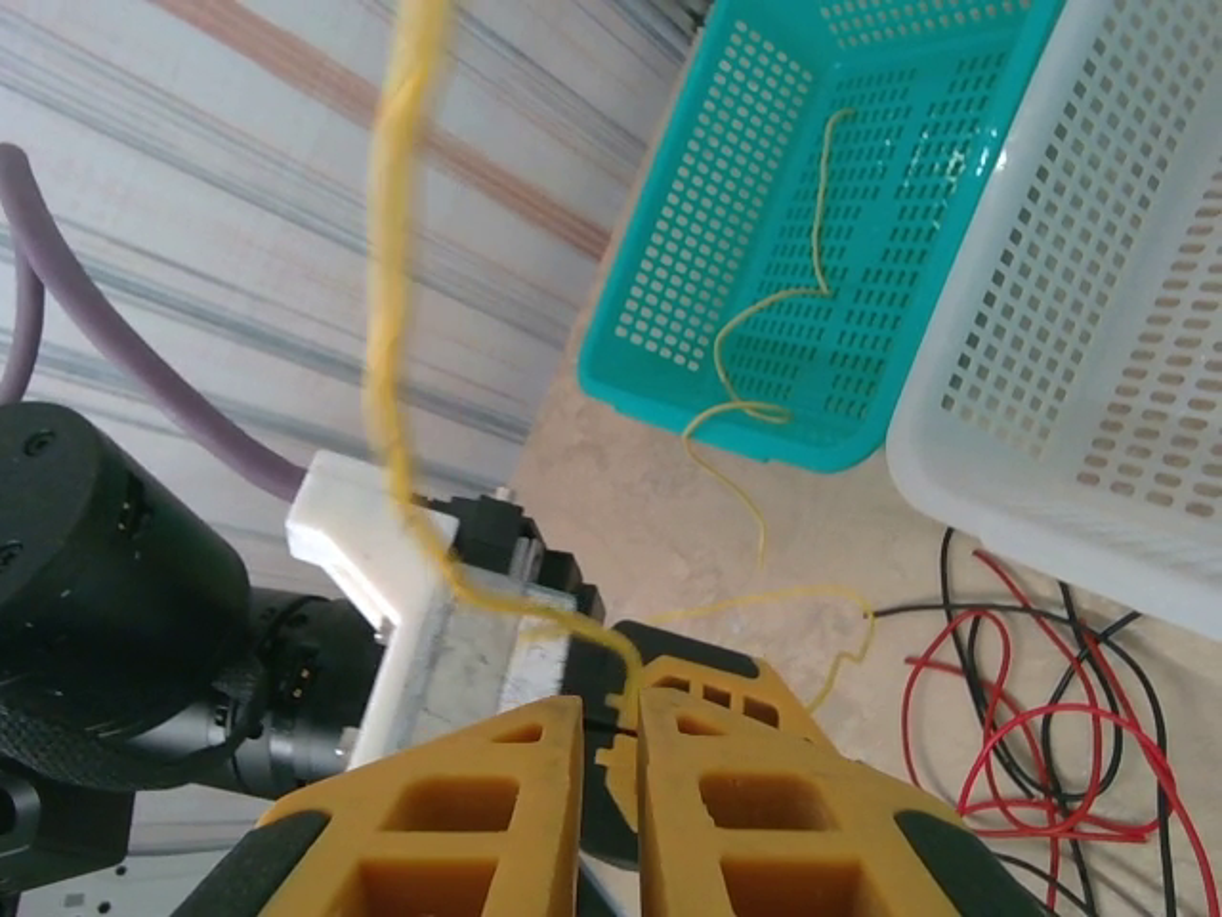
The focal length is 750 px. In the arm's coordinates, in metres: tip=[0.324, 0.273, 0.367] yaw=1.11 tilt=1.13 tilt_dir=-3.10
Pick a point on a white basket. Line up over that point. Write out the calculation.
White basket: at (1058, 421)
Spot straight below the gripper: (1213, 790)
Gap right in the image ≈ -0.013 m
Gap up in the image ≈ 0.172 m
Image right, in the arm's axes = (cos(yaw), sin(yaw)) = (cos(1.11), sin(1.11)) = (0.445, 0.896)
Image up, in the arm's axes = (-sin(yaw), cos(yaw)) = (-0.896, 0.445)
Move = gap right × image right + gap up × image up = -0.013 × (0.445, 0.896) + 0.172 × (-0.896, 0.445) = (-0.160, 0.065) m
Target = tip + move = (0.324, 0.273) + (-0.160, 0.065) = (0.164, 0.338) m
Distance to move = √((-0.160)² + 0.065²) = 0.173 m
Lined up before the move (within 0.02 m)? 0.173 ≥ 0.02, so no
